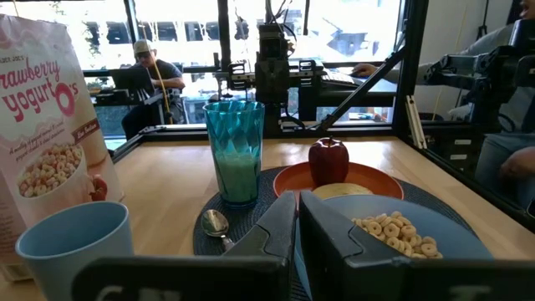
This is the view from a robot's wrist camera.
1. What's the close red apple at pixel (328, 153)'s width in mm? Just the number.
64
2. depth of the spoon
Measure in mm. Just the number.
373
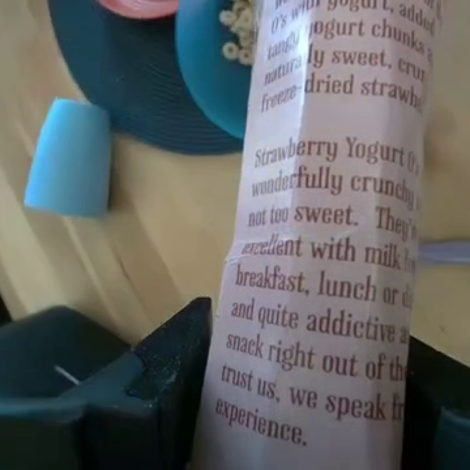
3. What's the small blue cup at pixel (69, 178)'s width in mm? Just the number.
66
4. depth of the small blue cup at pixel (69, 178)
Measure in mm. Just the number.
384
